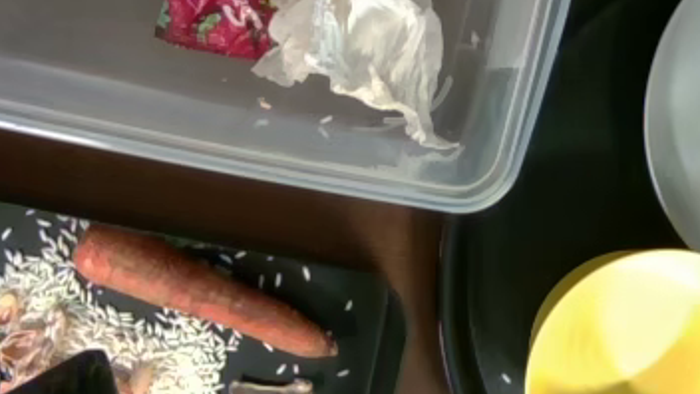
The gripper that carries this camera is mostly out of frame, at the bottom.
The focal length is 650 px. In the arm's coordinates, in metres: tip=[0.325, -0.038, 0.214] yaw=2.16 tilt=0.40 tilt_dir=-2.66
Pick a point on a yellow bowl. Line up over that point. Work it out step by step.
Yellow bowl: at (655, 319)
Where the gripper would land: (413, 196)
Offset right in the picture ≈ 0.121 m
Offset up in the picture ≈ -0.062 m
Picture right, in the arm's axes = (cos(yaw), sin(yaw)) = (cos(2.16), sin(2.16)) = (-0.556, 0.831)
Picture up, in the arm's axes = (-sin(yaw), cos(yaw)) = (-0.831, -0.556)
Move = offset right · picture right + offset up · picture up = 0.121 · (-0.556, 0.831) + (-0.062) · (-0.831, -0.556) = (-0.016, 0.135) m
New position = tip + move = (0.325, -0.038) + (-0.016, 0.135) = (0.309, 0.097) m
Distance to move = √((-0.016)² + 0.135²) = 0.136 m
Lined up already (within 0.02 m)? 0.136 ≥ 0.02, so no
